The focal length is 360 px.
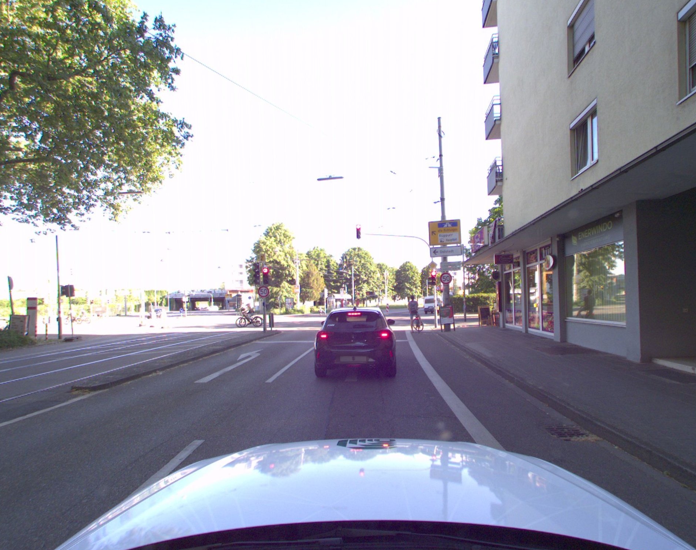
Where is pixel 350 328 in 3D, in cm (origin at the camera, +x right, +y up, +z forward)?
(7, -106, 706)

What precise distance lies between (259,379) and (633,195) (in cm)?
801

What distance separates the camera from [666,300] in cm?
672

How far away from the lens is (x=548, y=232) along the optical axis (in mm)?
10112

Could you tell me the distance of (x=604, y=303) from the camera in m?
9.27

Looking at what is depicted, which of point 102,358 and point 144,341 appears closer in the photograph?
point 102,358

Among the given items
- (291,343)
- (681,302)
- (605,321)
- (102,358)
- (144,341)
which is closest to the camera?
(681,302)

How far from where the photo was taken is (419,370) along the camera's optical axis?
7757 mm

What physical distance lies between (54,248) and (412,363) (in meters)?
21.1

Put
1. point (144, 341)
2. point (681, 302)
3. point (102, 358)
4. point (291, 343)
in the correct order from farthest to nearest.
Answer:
1. point (144, 341)
2. point (291, 343)
3. point (102, 358)
4. point (681, 302)

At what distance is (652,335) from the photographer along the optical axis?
6713mm

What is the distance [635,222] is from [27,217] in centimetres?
3190

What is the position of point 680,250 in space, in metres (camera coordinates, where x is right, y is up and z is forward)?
(6.50, 0.46, 6.77)

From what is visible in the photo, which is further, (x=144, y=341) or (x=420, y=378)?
(x=144, y=341)

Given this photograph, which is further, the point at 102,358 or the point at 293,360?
the point at 102,358

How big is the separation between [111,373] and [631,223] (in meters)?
11.5

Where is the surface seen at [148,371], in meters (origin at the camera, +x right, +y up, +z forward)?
(-4.35, -2.10, 7.82)

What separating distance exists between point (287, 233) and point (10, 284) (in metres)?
45.4

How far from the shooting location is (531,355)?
827cm

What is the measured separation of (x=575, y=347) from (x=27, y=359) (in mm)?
16184

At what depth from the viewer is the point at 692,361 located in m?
6.07

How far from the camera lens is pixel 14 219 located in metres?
24.0

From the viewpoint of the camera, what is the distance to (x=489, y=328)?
52.3 feet
